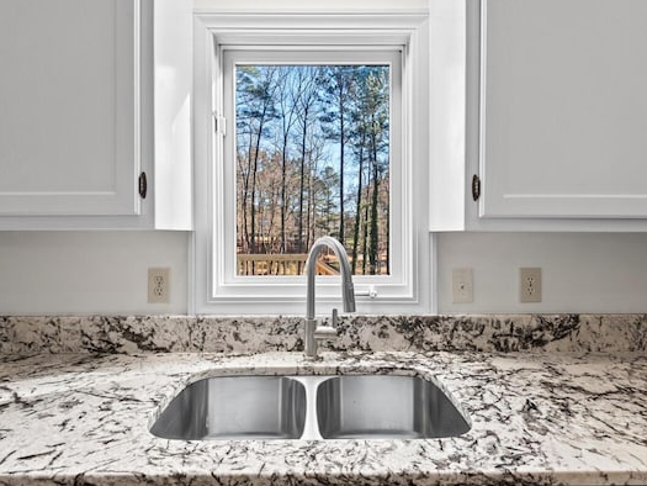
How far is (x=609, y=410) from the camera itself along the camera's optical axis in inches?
39.8

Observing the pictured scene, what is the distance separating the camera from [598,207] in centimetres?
122

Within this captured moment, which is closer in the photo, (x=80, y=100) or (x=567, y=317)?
(x=80, y=100)

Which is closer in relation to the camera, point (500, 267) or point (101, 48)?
point (101, 48)

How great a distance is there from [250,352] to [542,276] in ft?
3.18

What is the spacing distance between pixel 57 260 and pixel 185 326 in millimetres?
470

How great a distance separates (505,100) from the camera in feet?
3.94

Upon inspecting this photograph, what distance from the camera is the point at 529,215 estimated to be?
1218 millimetres

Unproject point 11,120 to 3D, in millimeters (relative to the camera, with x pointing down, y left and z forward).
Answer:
(-310, 788, 1172)

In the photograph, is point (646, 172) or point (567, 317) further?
point (567, 317)

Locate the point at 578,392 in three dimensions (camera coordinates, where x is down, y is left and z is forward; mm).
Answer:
(351, -598, 1119)

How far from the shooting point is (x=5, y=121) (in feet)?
3.85

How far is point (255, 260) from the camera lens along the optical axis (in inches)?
64.4

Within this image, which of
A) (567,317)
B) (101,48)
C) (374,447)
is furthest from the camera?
(567,317)

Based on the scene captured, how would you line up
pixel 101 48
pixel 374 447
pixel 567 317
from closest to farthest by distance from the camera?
pixel 374 447, pixel 101 48, pixel 567 317

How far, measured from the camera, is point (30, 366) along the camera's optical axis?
1311mm

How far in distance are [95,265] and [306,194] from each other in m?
0.73

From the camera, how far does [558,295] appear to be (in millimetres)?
1546

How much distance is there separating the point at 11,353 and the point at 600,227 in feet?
5.78

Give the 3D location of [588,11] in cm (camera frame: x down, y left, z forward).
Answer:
(-58, -67, 120)

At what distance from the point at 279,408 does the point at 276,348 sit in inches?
8.1

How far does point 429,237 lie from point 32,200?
1.15m

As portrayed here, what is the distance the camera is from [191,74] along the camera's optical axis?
1.49 meters
